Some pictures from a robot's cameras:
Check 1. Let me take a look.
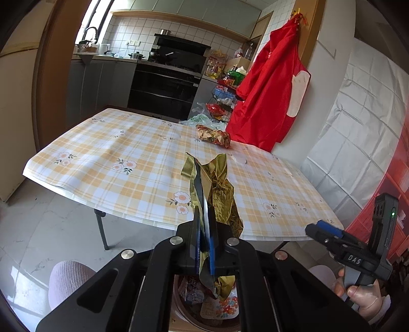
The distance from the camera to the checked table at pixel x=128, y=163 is 398 mm.
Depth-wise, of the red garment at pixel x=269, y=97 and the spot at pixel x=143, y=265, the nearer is the spot at pixel x=143, y=265.
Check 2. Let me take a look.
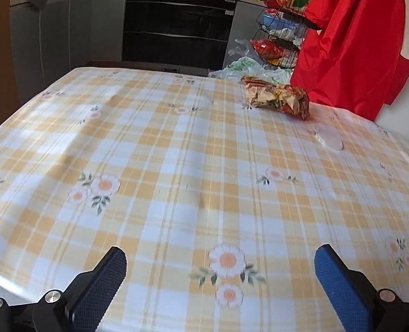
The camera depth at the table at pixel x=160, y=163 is 319 mm.
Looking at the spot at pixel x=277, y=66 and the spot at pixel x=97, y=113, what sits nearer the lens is the spot at pixel x=97, y=113.
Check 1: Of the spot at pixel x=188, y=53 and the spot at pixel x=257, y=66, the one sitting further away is the spot at pixel x=188, y=53.
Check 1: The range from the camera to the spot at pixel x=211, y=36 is 1865 mm.
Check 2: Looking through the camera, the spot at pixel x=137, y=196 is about 270 mm away.
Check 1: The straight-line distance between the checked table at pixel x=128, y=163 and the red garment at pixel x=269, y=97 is 723 mm.
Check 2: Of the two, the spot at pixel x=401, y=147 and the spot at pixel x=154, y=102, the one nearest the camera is the spot at pixel x=154, y=102.
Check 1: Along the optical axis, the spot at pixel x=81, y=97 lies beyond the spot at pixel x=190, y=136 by 419 mm.
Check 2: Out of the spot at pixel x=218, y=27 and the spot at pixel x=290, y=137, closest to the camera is the spot at pixel x=290, y=137.
